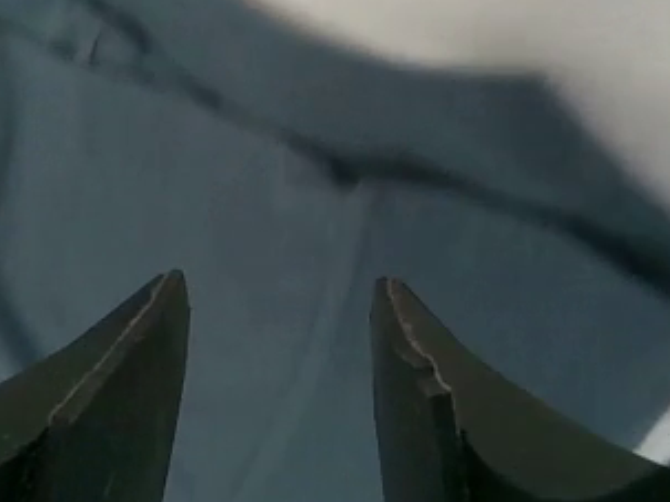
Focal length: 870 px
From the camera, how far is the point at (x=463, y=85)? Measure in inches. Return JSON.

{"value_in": 8.5}

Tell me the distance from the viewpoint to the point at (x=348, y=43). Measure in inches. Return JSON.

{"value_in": 9.1}

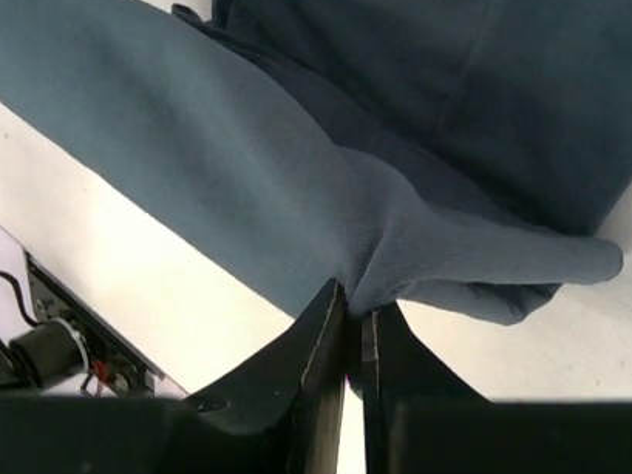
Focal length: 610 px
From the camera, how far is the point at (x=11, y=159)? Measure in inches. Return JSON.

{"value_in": 25.2}

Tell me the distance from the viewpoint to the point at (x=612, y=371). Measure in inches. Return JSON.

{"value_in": 10.5}

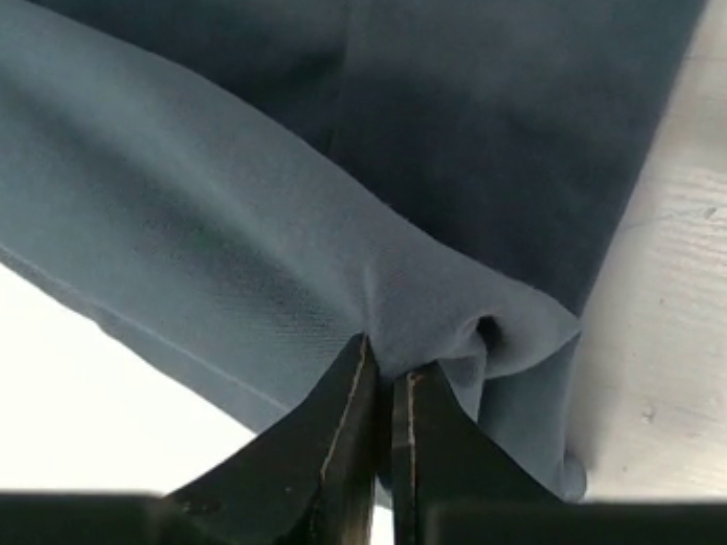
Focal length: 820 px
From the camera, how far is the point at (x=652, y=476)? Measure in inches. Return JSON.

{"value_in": 9.2}

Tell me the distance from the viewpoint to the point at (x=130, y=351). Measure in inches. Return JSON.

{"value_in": 14.0}

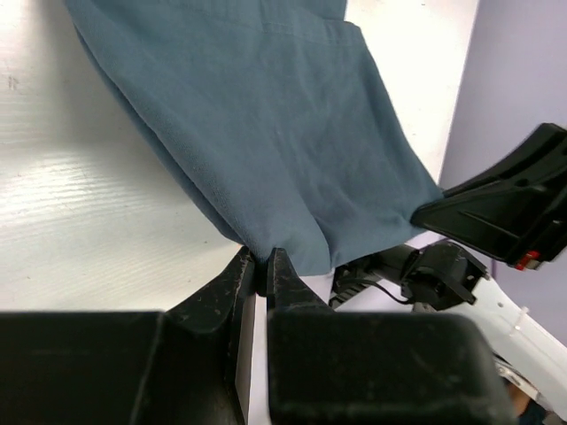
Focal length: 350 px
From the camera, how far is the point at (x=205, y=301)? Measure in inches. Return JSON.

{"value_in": 3.4}

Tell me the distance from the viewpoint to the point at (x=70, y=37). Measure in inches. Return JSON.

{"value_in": 7.7}

